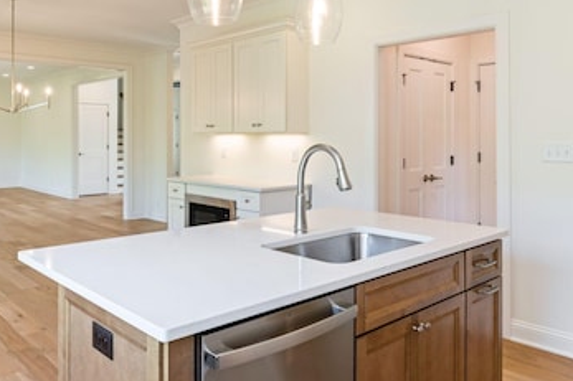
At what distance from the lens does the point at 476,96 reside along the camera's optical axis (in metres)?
5.44

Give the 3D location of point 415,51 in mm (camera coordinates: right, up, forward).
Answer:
(1115, 1248, 4602)

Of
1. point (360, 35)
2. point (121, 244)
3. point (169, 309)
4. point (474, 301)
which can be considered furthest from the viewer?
point (360, 35)

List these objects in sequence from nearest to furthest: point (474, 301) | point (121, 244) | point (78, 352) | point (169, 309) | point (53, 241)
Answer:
point (169, 309)
point (78, 352)
point (121, 244)
point (474, 301)
point (53, 241)

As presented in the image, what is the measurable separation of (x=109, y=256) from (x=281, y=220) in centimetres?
103

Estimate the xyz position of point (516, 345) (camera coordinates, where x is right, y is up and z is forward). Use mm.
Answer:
(1398, -951, 3541)

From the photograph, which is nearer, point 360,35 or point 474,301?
point 474,301

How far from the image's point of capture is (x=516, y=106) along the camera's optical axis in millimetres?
3464

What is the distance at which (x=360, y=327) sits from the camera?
1.70 m

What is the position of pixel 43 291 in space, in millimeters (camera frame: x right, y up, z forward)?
(-2033, -843, 4023)

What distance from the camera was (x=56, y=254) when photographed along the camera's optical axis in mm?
1717

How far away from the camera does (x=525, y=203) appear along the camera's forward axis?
3.49 metres

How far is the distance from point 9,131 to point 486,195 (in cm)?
1049

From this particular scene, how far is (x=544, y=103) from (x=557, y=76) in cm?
17

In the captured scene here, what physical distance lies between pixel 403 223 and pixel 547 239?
4.41 feet

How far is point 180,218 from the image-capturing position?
5049 mm

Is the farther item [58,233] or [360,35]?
[58,233]

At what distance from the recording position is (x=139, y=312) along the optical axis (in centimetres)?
122

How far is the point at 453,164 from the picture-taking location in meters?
5.35

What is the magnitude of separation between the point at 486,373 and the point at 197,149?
3970 mm

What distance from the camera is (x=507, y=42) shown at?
345 centimetres

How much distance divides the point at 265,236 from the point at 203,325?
0.97 metres

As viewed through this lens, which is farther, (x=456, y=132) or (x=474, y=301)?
(x=456, y=132)
